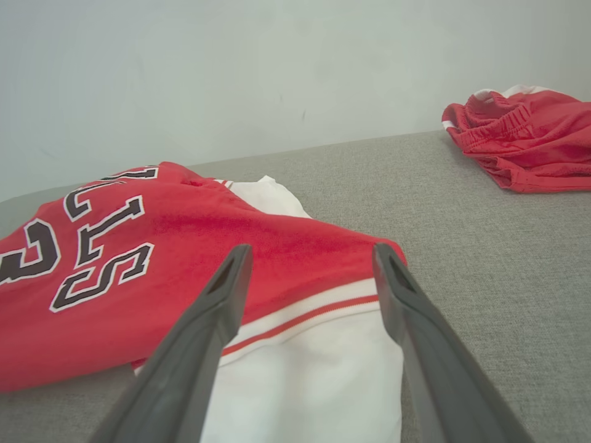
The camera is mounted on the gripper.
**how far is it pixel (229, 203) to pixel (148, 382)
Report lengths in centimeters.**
15.2

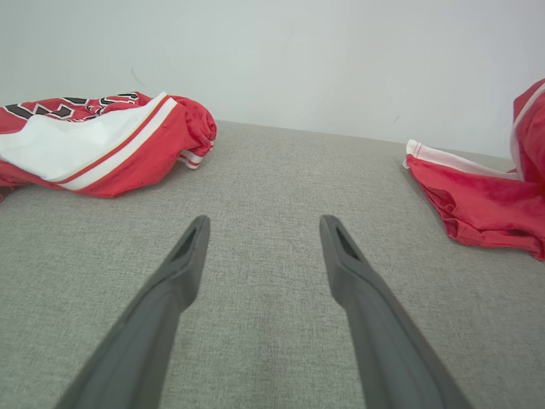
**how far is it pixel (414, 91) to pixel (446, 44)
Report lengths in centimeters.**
9.7

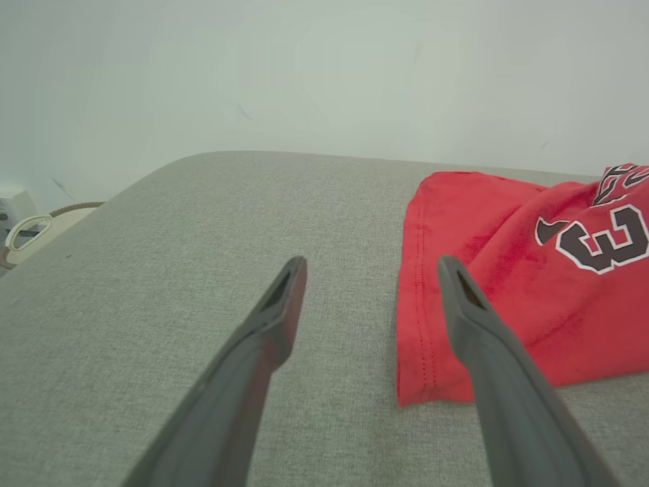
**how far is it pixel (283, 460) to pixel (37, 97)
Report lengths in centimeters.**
83.3

